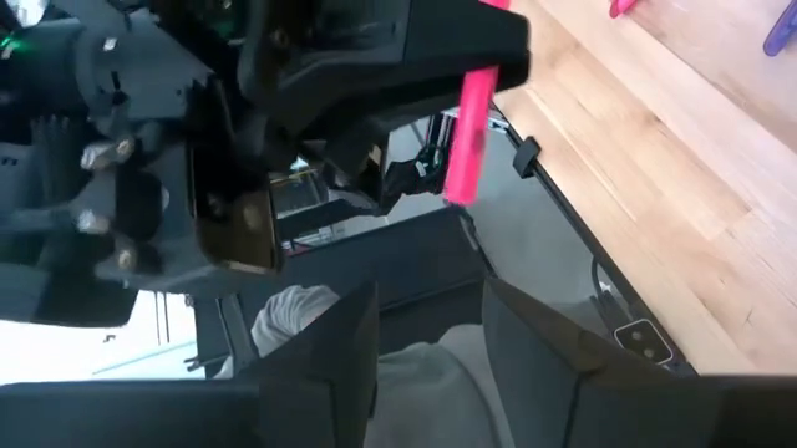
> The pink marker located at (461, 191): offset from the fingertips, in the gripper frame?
right by 0.3 in / up by 1.0 in / forward by 0.6 in
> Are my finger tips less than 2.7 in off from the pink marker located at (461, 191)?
yes
